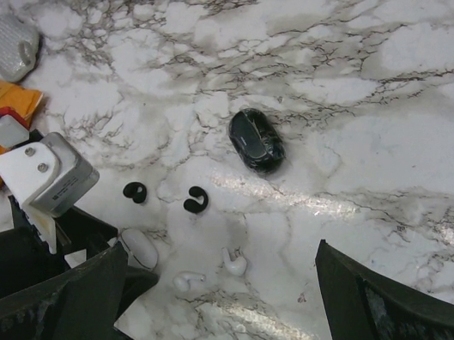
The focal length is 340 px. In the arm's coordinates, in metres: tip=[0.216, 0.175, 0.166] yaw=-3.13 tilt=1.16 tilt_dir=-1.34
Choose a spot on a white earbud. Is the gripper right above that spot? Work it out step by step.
White earbud: pixel (236, 266)
Going straight down, the gripper lands at: (309, 268)
Gap right in the picture ≈ -0.063 m
Gap up in the picture ≈ 0.004 m
Picture right, in the arm's axes = (cos(yaw), sin(yaw)) = (cos(-3.13), sin(-3.13)) = (-1.000, -0.012)
Picture up, in the arm's axes = (-sin(yaw), cos(yaw)) = (0.012, -1.000)
Move = gap right * picture right + gap up * picture up = -0.063 * (-1.000, -0.012) + 0.004 * (0.012, -1.000) = (0.063, -0.003) m
Goal = tip + move = (0.216, 0.175) + (0.063, -0.003) = (0.279, 0.172) m
Length of the move = sqrt(0.063^2 + (-0.003)^2) = 0.063 m
Lined up (within 0.02 m)? 0.063 >= 0.02, so no
